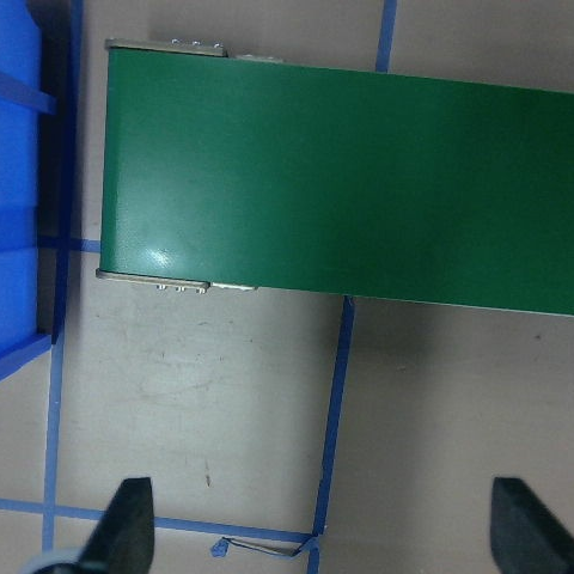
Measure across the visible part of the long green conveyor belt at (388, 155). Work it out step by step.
Real size ≈ 14.9 cm
Edge pixels: (376, 296), (396, 75)
Size in the image = √((396 - 376)² + (296 - 75)²) = 222 px
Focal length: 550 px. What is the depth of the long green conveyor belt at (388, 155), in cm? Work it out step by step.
Depth = focal length · real size / size in the image = 550 · 14.9 / 222 = 36.9 cm
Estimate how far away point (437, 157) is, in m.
0.377
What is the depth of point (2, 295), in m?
0.400
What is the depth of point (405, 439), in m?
0.478
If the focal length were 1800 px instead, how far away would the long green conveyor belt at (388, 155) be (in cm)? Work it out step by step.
Depth = focal length · real size / size in the image = 1800 · 14.9 / 222 = 120.8 cm
